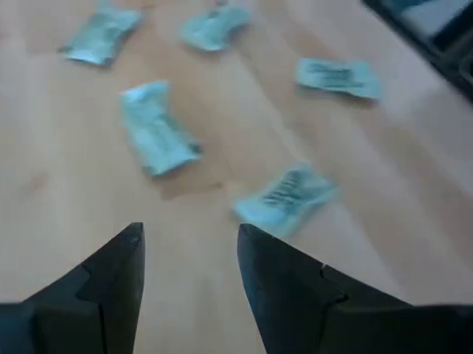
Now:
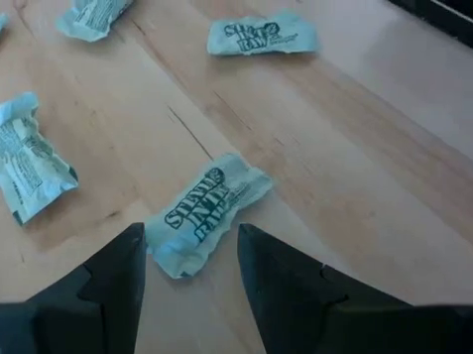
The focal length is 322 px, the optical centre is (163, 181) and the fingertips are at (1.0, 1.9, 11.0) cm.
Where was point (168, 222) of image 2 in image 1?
[263, 201]
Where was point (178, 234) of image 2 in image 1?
[271, 211]
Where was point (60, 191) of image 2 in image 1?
[183, 159]
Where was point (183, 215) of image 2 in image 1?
[276, 198]
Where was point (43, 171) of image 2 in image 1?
[172, 141]
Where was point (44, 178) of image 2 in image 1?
[173, 147]
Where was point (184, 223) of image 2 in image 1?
[276, 204]
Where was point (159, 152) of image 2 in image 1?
[254, 149]
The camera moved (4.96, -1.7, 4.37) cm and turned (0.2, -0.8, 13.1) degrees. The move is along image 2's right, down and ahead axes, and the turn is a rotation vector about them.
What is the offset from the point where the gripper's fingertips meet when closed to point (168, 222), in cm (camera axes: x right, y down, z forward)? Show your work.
Same point in image 1: (263, 201)
Lens distortion: small
With the camera's turn undone = (263, 201) rotated by (-0.2, 0.8, -13.1) degrees = (270, 178)
Disparity in x = 270 - 168 = 102 px
Pixels from centre = 270 - 163 = 107 px
Depth = (focal length * move right - pixels from centre * move ahead) / disparity = (322 * 4.96 - 107 * 4.37) / 102 = (1597.12 - 467.59) / 102 = 1129.53 / 102 = 11.1 cm
Right of the camera = (x - centre x) * depth / focal length = (168 - 163) * 11.1 / 322 = 0.2 cm
Down from the camera = (y - centre y) * depth / focal length = (222 - 181) * 11.1 / 322 = 1.4 cm
From the fingertips = (right, down, depth) - fingertips = (0.2, 1.4, 11.1) - (1.0, 1.9, 11.0) = (-0.8, -0.5, 0.1) cm
Between the fingers? yes
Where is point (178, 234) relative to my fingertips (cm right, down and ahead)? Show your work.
Same point in image 1: (271, 211)
Lens distortion: small
With the camera's turn undone = (271, 211) rotated by (-0.2, 0.8, -13.1) degrees = (280, 186)
Disparity in x = 280 - 178 = 102 px
Pixels from centre = 280 - 163 = 117 px
Depth = (focal length * move right - pixels from centre * move ahead) / disparity = (322 * 4.96 - 117 * 4.37) / 102 = (1597.12 - 511.29) / 102 = 1085.83 / 102 = 10.6 cm
Right of the camera = (x - centre x) * depth / focal length = (178 - 163) * 10.6 / 322 = 0.5 cm
Down from the camera = (y - centre y) * depth / focal length = (234 - 181) * 10.6 / 322 = 1.7 cm
From the fingertips = (right, down, depth) - fingertips = (0.5, 1.7, 10.6) - (1.0, 1.9, 11.0) = (-0.5, -0.2, -0.4) cm
Between the fingers? yes
